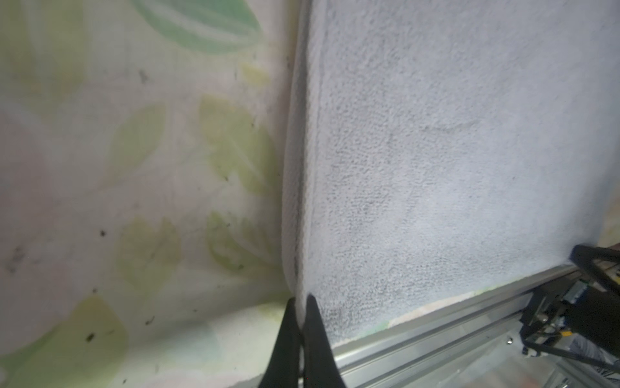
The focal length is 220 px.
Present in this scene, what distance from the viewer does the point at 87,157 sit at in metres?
0.062

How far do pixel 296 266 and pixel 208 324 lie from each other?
0.146ft

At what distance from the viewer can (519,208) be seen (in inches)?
6.11

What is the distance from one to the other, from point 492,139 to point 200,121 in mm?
141

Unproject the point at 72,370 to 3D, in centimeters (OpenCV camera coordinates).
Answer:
(-8.3, 6.2, 7.8)

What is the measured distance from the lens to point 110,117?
62 millimetres

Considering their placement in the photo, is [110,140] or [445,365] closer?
[110,140]

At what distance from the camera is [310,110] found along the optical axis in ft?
0.259

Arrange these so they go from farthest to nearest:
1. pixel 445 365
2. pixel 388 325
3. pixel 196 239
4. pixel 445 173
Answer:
pixel 445 365
pixel 388 325
pixel 445 173
pixel 196 239

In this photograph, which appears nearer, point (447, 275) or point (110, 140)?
point (110, 140)

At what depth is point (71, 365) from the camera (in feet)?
0.256

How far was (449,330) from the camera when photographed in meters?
0.202

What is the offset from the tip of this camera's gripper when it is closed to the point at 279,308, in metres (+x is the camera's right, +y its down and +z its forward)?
(-0.011, 0.005, 0.014)

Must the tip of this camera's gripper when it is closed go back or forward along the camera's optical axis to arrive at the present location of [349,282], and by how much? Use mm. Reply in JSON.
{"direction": "forward", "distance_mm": 17}

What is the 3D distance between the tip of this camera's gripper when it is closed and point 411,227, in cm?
6.8

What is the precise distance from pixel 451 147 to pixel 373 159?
0.146ft

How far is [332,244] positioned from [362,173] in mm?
34

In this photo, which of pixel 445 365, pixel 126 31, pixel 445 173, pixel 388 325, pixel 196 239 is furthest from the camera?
pixel 445 365

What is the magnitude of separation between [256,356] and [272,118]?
0.111 m

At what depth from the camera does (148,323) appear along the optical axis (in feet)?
0.277

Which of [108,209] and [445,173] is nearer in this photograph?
[108,209]

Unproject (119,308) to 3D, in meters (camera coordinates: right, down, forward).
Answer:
(-0.066, 0.041, 0.078)

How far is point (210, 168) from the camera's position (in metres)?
0.076

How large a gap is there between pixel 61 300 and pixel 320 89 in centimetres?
10.9

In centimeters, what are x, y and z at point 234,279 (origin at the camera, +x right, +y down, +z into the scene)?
(-2.9, 3.7, 9.3)

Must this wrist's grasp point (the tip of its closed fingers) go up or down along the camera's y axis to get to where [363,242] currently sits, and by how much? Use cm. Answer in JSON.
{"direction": "up", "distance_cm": 2.6}

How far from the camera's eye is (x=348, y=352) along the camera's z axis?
0.145 m
